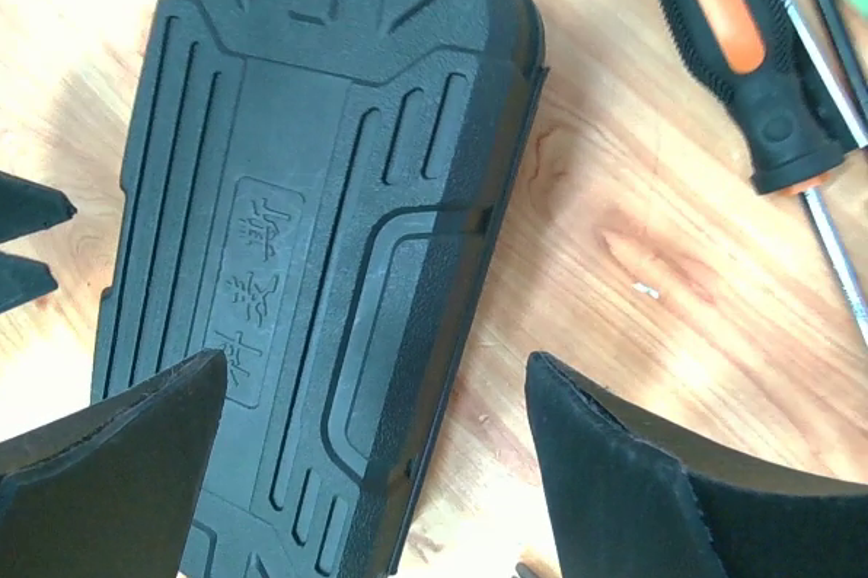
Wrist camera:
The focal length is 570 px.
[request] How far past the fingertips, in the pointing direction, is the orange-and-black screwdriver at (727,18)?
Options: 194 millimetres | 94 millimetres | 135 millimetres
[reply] 94 millimetres
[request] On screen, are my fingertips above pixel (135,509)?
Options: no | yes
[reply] yes
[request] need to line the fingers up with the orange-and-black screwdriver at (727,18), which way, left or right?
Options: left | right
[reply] right
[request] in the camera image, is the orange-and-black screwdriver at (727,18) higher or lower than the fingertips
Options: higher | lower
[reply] higher
